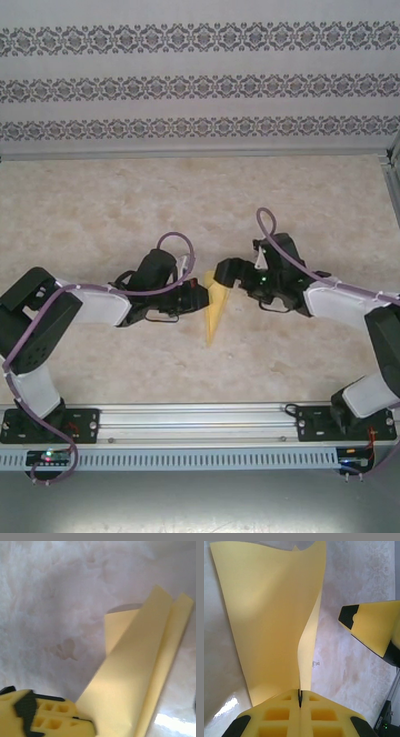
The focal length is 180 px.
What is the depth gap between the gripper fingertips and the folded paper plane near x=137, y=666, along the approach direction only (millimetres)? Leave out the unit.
31
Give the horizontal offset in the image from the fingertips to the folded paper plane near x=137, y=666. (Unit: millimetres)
right 15
